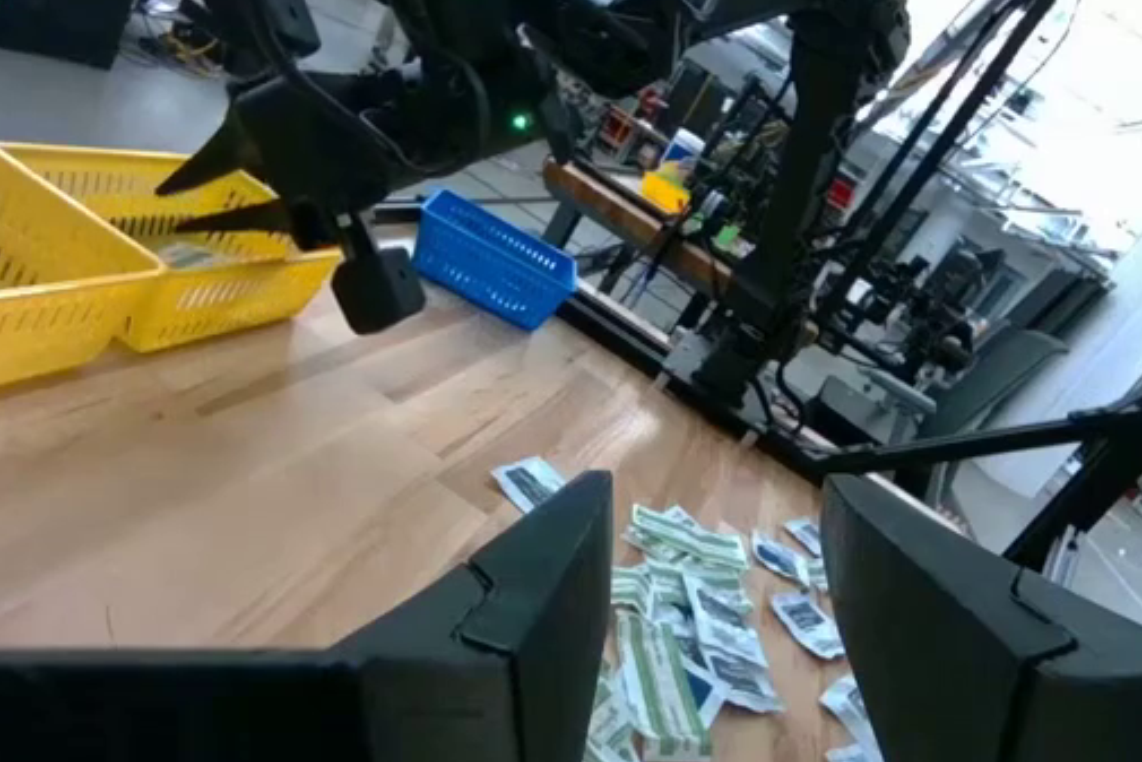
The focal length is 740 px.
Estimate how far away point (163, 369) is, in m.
0.361
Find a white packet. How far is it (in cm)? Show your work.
Location: (810, 625)
Edges: (781, 595), (838, 657)
Apparent span = sqrt((838 - 781)**2 + (657 - 595)**2) = 84 px
Real span ~ 5.3 cm
Depth = focal length * real span / apparent span = 740 * 5.3 / 84 = 46.7 cm
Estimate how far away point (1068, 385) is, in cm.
365.4
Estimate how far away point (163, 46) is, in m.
3.255
